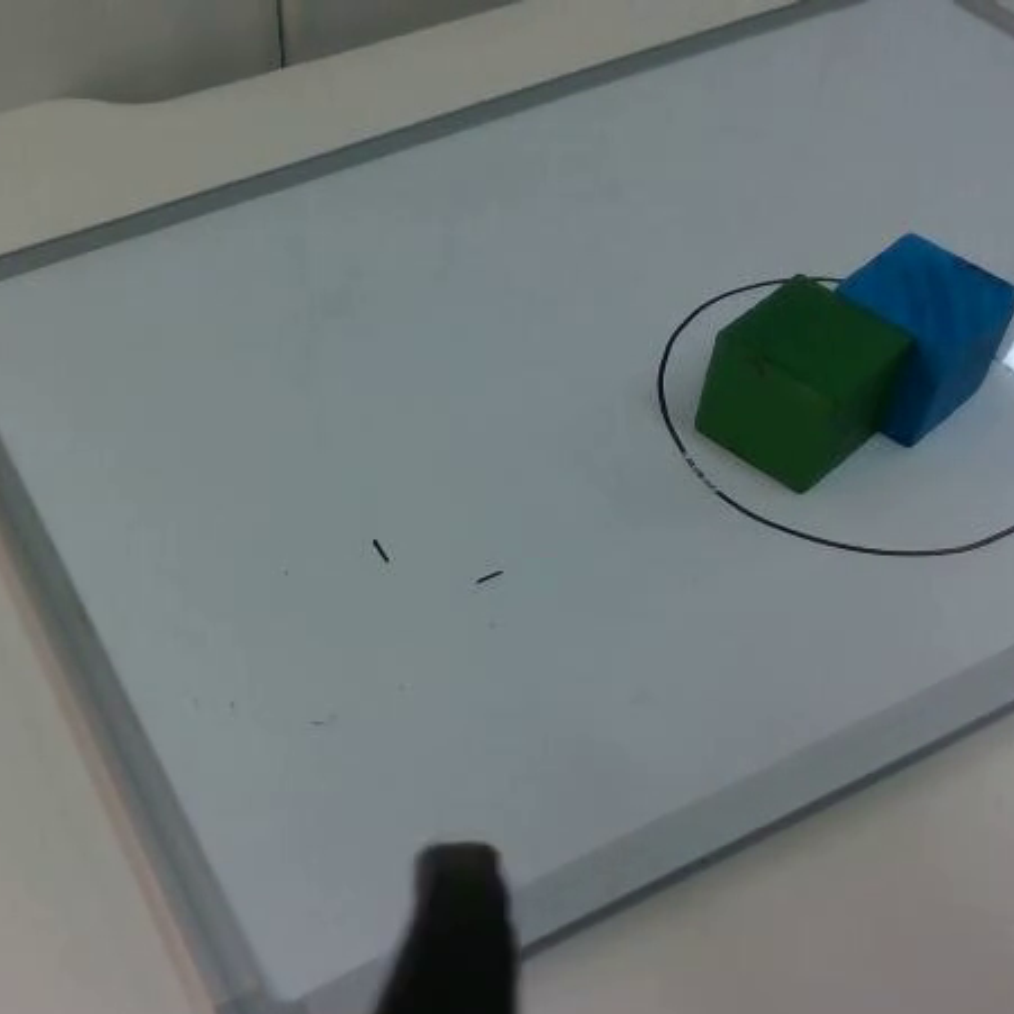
Q1. If you removed whichever of the black hand-drawn circle at (738, 507) or the blue cube at (952, 304) is further right in the image, which would remain?
A1. The black hand-drawn circle

Q2. From the camera's view, to catch the blue cube at (952, 304) before it topples sideways into the black hand-drawn circle at (738, 507), put the support on its right or left side?
A2. Left

